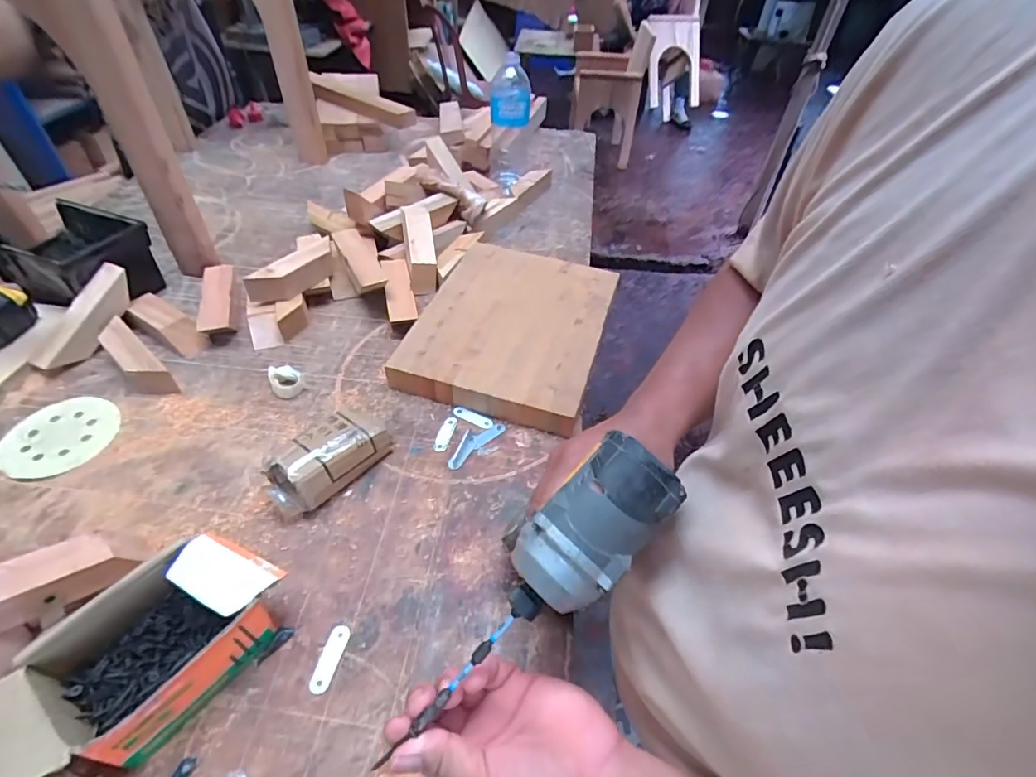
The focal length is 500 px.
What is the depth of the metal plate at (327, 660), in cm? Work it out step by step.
Opposite edges: (344, 624), (313, 695)
Real size ≈ 6.8 cm
Size in the image = √((344 − 313)² + (695 − 624)²) = 77 px
Distance = focal length × real size / size in the image = 500 × 6.8 / 77 = 44.2 cm
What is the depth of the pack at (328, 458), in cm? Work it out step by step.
Opposite edges: (272, 500), (378, 422)
Real size ≈ 15.0 cm
Size in the image = √((378 − 272)² + (500 − 422)²) = 132 px
Distance = focal length × real size / size in the image = 500 × 15.0 / 132 = 56.8 cm
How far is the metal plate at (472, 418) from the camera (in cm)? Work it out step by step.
Opposite edges: (452, 409), (492, 426)
Real size ≈ 5.6 cm
Size in the image = √((492 − 452)² + (426 − 409)²) = 43 px
Distance = focal length × real size / size in the image = 500 × 5.6 / 43 = 65.1 cm
